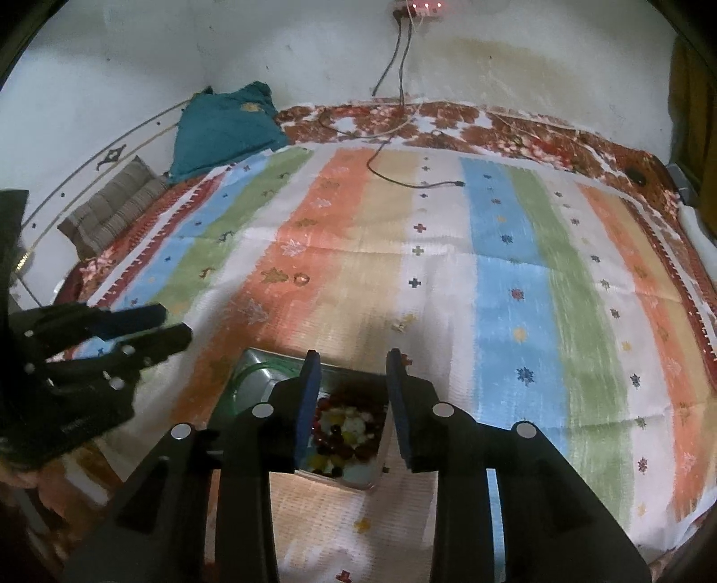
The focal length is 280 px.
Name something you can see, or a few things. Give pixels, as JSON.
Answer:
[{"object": "red bead bracelet", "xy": [330, 442]}]

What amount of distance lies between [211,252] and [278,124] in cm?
67.3

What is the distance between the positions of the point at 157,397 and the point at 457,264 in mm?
422

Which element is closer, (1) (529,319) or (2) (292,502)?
(2) (292,502)

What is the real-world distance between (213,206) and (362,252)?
1.297 ft

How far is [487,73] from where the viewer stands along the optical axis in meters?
0.643

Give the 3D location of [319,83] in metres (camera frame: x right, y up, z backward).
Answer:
(-0.148, 0.817, -0.842)

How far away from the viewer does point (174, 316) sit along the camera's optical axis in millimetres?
341

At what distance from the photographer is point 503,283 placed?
1.075 ft

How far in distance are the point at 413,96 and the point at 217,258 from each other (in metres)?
0.878

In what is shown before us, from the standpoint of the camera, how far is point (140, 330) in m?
0.137

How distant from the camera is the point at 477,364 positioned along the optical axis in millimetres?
263

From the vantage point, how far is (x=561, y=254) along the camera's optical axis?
1.167 feet

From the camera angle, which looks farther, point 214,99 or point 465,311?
point 214,99

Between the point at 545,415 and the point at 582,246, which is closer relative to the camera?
the point at 545,415

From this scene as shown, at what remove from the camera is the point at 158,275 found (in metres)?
0.411

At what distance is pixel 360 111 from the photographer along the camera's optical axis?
0.821 m

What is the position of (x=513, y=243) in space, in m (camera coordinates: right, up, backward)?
(0.242, 0.077, -0.377)
